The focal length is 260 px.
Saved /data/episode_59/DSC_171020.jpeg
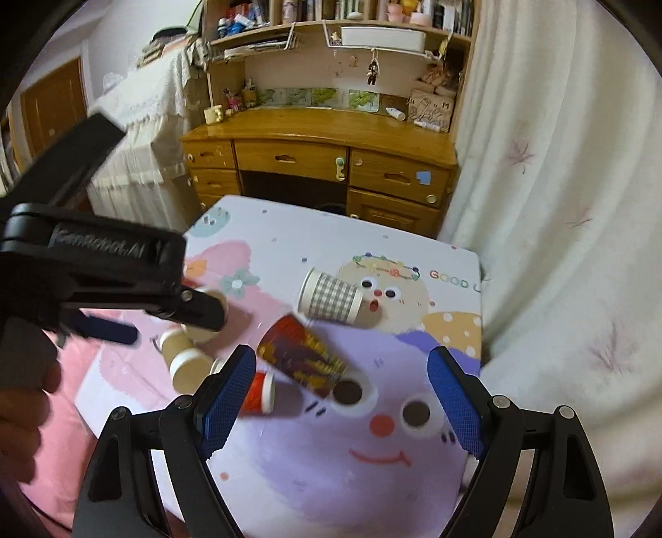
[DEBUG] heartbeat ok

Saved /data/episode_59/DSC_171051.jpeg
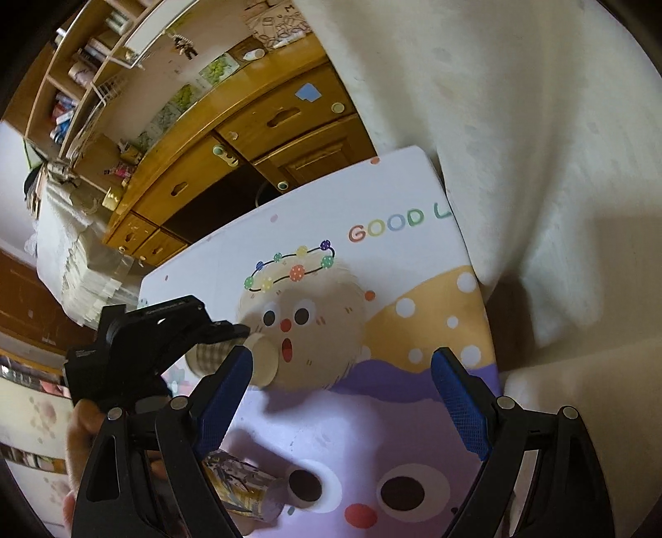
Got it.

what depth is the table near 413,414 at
That's 0.211 m.

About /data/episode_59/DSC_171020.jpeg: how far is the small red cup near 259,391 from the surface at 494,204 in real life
~0.624 m

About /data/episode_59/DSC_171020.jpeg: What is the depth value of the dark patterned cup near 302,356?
That's 0.349 m.

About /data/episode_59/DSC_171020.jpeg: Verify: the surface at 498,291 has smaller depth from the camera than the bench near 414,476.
no

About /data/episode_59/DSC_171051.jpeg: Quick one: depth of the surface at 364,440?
Estimated at 0.219 m.

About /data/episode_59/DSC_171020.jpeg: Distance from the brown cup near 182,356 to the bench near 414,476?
0.392 m

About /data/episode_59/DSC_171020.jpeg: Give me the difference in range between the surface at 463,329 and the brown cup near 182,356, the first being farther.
0.135 m.

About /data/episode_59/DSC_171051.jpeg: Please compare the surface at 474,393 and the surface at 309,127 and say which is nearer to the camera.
The surface at 474,393 is closer.

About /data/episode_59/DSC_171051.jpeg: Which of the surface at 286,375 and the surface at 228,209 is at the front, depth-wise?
The surface at 286,375 is nearer.

